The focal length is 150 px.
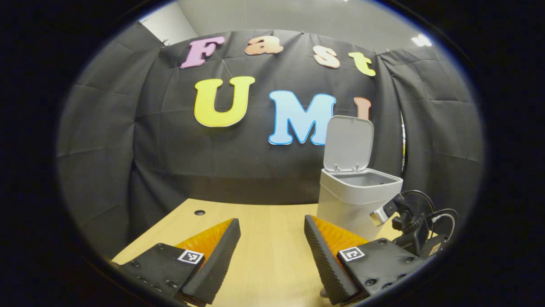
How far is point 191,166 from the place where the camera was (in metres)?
0.706

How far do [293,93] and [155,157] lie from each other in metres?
0.941

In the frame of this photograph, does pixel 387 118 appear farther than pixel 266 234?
Yes

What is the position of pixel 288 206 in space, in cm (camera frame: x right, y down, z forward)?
(9.4, 34.4, 75.8)

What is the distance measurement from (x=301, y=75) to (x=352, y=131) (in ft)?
1.788

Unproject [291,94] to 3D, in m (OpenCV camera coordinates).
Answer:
(0.106, -0.375, 0.740)

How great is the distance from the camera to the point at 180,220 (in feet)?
1.643

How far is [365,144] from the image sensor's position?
18.90 inches

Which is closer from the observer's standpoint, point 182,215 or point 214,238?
point 214,238

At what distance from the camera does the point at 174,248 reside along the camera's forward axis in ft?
0.191

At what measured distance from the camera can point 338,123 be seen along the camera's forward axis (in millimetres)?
455

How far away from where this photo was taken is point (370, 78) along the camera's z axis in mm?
815

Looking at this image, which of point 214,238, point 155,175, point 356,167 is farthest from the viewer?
point 155,175

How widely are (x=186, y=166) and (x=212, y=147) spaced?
0.201 meters

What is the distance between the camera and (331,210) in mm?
345

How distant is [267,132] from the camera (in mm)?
746

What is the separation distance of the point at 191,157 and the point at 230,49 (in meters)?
0.822

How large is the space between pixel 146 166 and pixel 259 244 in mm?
834

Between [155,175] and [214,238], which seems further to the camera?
[155,175]

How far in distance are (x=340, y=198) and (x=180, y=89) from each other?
972 mm

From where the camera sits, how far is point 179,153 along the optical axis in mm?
688

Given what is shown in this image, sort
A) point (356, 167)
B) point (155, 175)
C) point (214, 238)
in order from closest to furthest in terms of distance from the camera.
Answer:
point (214, 238)
point (356, 167)
point (155, 175)

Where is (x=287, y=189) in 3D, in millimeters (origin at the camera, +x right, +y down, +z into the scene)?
(84, 236, 794)
